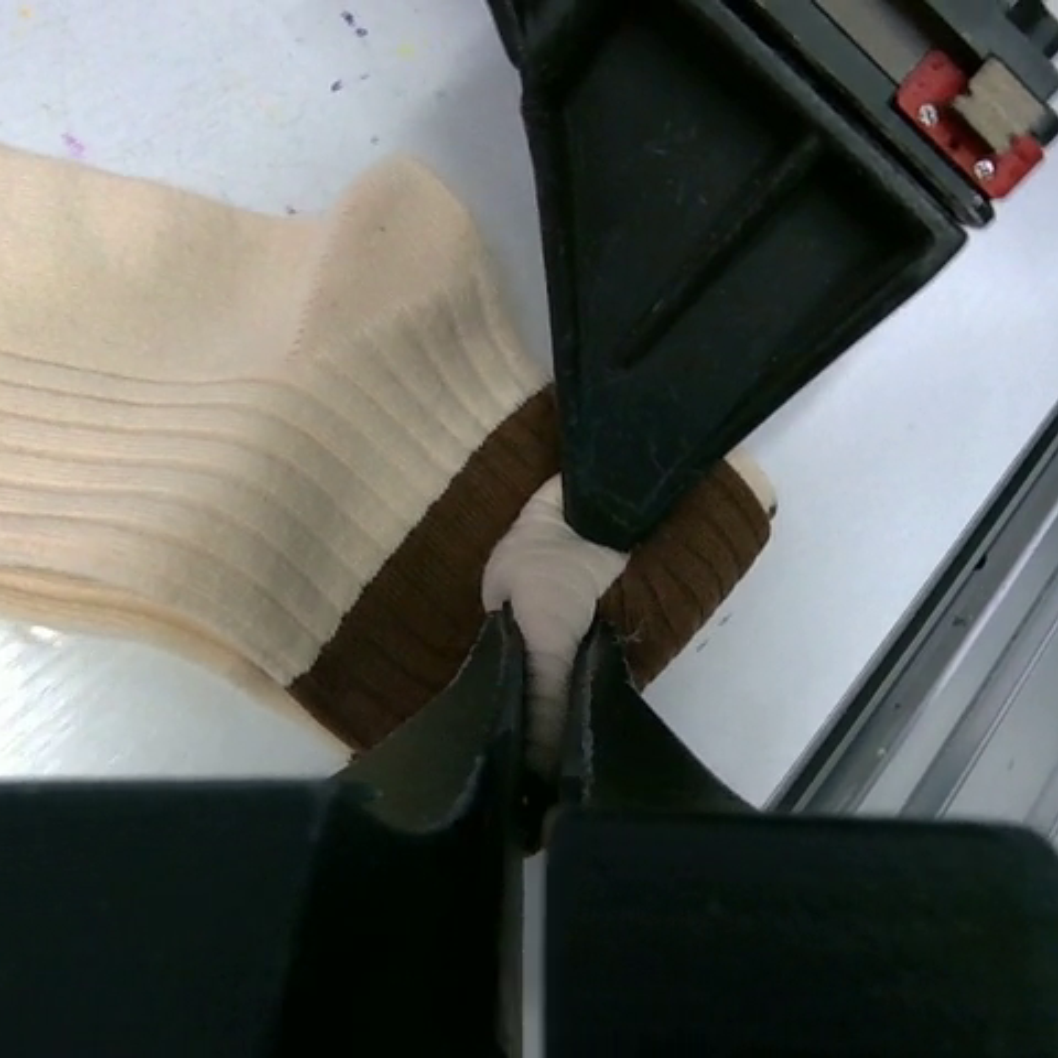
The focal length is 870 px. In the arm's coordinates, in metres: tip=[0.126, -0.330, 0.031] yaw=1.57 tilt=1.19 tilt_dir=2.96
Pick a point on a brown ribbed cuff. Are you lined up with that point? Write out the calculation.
Brown ribbed cuff: at (406, 638)
Where the gripper would land if it went straight down: (522, 651)
Gap right in the picture ≈ -0.023 m
Gap up in the picture ≈ 0.000 m
Picture right, in the arm's axes = (cos(yaw), sin(yaw)) = (cos(1.57), sin(1.57)) = (0.001, 1.000)
Picture up, in the arm's axes = (-sin(yaw), cos(yaw)) = (-1.000, 0.001)
Move = gap right × picture right + gap up × picture up = -0.023 × (0.001, 1.000) + 0.000 × (-1.000, 0.001) = (0.000, -0.023) m
Target = tip + move = (0.126, -0.330) + (0.000, -0.023) = (0.126, -0.353) m
Length of the move = √(0.000² + (-0.023)²) = 0.023 m
Lined up (within 0.02 m)? 0.023 ≥ 0.02, so no
